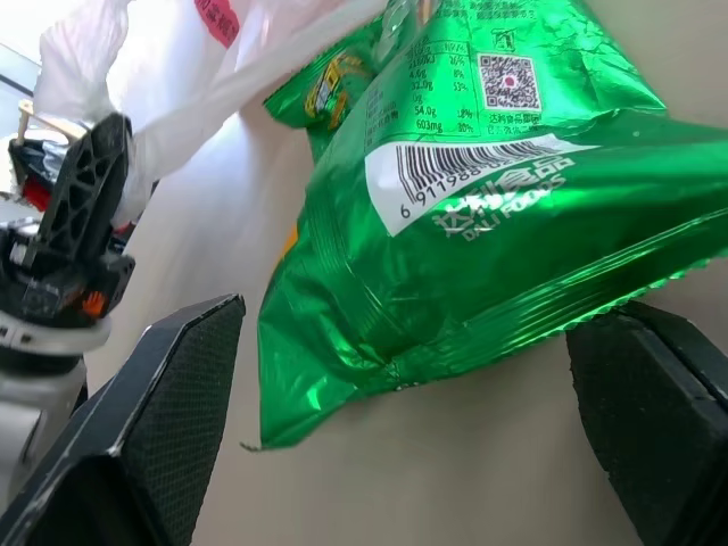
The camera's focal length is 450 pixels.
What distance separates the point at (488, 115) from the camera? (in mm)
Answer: 99 mm
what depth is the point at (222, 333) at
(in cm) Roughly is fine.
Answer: 9 cm
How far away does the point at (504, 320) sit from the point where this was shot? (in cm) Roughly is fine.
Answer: 8 cm
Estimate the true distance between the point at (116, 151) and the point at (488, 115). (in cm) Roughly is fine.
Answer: 18 cm
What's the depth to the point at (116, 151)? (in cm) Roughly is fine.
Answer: 21 cm
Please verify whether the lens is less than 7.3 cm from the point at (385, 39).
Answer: no
